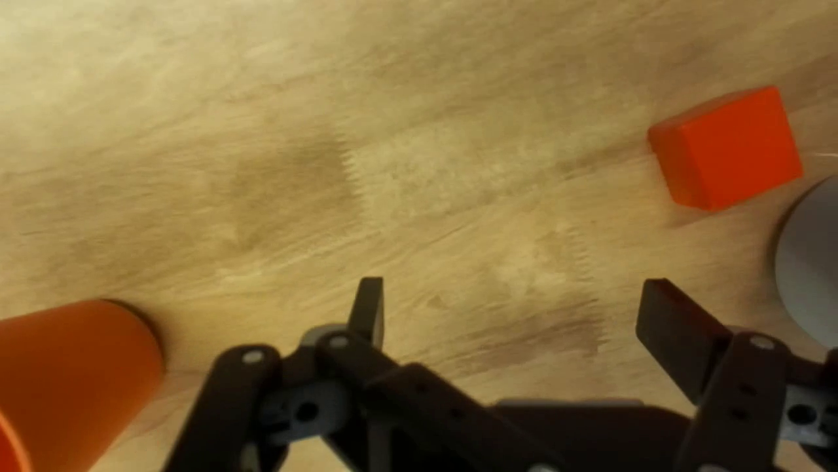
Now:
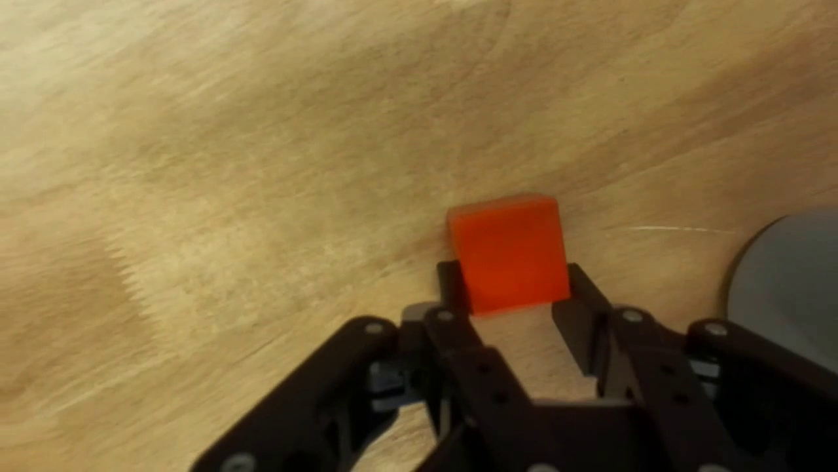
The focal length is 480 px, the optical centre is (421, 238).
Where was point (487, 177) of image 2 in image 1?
[680, 94]
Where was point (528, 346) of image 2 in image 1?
[697, 260]
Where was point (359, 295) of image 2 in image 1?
[543, 194]
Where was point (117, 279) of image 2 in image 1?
[338, 160]
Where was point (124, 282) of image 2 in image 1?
[344, 163]
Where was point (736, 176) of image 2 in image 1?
out of view
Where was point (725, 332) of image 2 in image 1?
on the gripper
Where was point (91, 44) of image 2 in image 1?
out of view
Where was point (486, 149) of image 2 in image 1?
[683, 66]
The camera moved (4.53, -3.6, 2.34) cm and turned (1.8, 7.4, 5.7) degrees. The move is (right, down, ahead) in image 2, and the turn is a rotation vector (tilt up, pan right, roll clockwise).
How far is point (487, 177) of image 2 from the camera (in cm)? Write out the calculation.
In image 1: (680, 94)
Lens distortion: small
Without the rotation = (680, 94) rotated by (-1.8, -7.4, -5.7) degrees = (589, 97)
Parallax in x = 589 - 487 = 102 px
Pixels from centre = 589 - 421 = 168 px
Depth = (focal length * move right - pixels from centre * move ahead) / parallax = (480 * 4.53 - 168 * 2.34) / 102 = (2174.4 - 393.12) / 102 = 1781.28 / 102 = 17.5 cm
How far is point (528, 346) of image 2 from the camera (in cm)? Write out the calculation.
In image 1: (697, 260)
Lens distortion: small
Without the rotation = (697, 260) rotated by (-1.8, -7.4, -5.7) degrees = (622, 250)
Parallax in y = 250 - 346 = -96 px
Pixels from centre = 250 - 238 = 12 px
Depth = (focal length * move down - pixels from centre * move ahead) / parallax = (480 * (-3.6) - 12 * 2.34) / (-96) = (-1728 - 28.08) / (-96) = -1756.08 / (-96) = 18.3 cm
